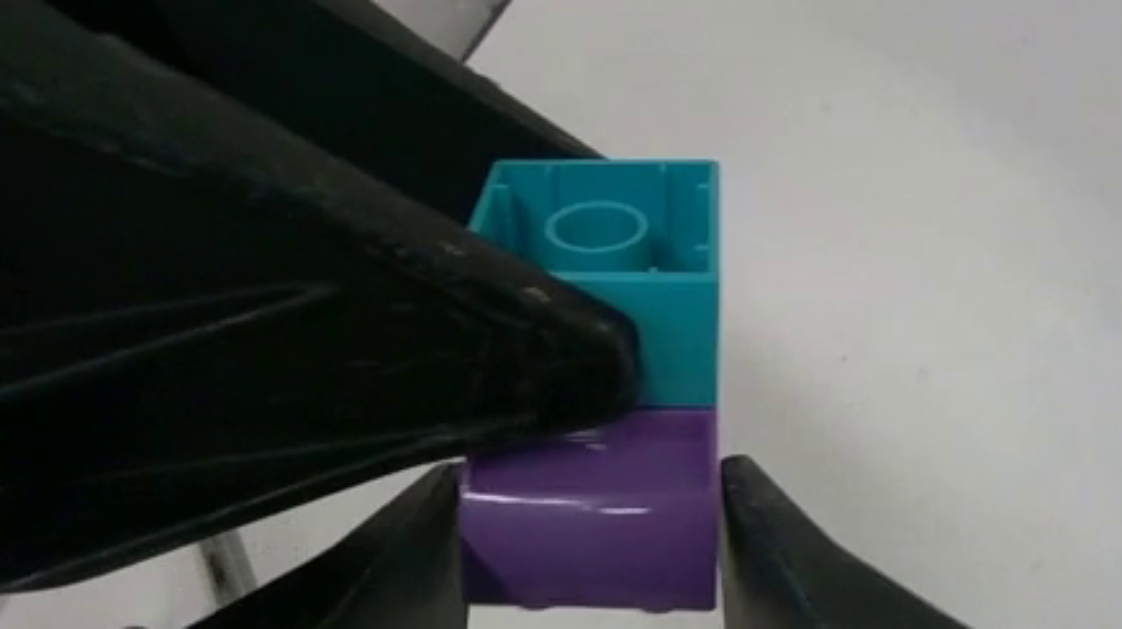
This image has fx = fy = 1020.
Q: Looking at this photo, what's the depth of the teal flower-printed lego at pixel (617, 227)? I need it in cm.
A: 13
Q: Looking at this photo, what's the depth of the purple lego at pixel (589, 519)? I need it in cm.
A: 12
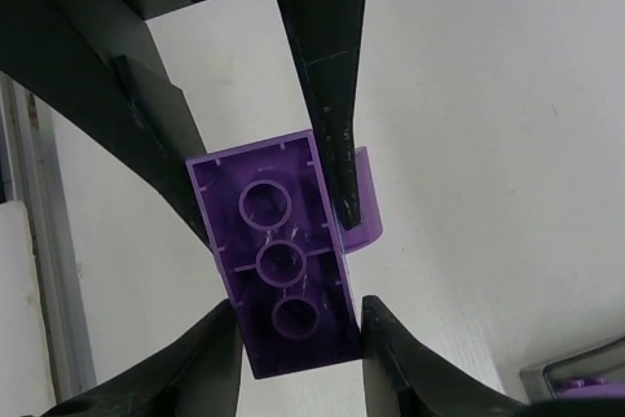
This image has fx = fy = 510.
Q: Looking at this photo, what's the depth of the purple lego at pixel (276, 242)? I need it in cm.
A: 13
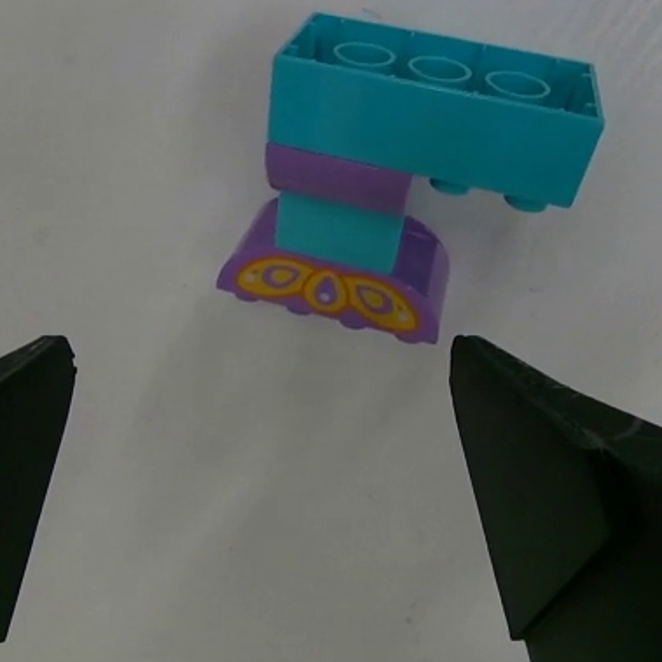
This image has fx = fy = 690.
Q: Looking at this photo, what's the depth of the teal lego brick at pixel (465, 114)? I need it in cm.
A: 13
